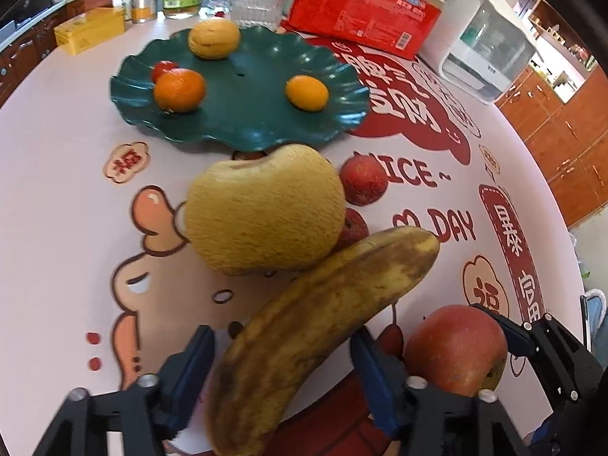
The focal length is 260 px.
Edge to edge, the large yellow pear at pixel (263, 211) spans 4.6 cm.
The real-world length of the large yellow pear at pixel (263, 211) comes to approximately 6.9 cm.
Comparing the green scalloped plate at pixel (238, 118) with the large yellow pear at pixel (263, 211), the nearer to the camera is the large yellow pear.
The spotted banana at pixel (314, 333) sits 9.7 cm from the camera.
